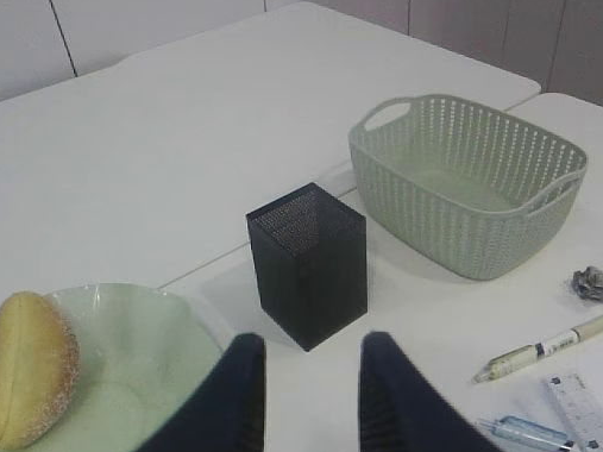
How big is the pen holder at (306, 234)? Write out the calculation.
True size ≈ 13.1 cm
Edge pixels: (300, 188), (325, 338)
Size in pixels = √((325 - 300)² + (338 - 188)²) = 152 px
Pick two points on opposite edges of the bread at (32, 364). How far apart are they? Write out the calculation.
True size ≈ 10.8 cm
Edge pixels: (23, 446), (40, 297)
Size in pixels = √((40 - 23)² + (446 - 297)²) = 150 px
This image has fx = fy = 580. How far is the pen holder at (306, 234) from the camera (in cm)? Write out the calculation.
Depth = focal length × true size / size in pixels = 580 × 13.1 / 152 = 50.0 cm
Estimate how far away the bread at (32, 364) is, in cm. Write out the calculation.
Depth = focal length × true size / size in pixels = 580 × 10.8 / 150 = 41.8 cm
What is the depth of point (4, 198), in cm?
73.1
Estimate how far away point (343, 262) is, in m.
0.469
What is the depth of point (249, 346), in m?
0.110
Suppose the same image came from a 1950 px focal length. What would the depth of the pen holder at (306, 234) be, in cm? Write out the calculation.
Depth = focal length × true size / size in pixels = 1950 × 13.1 / 152 = 168.1 cm
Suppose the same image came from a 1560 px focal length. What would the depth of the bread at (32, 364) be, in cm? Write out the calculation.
Depth = focal length × true size / size in pixels = 1560 × 10.8 / 150 = 112.3 cm
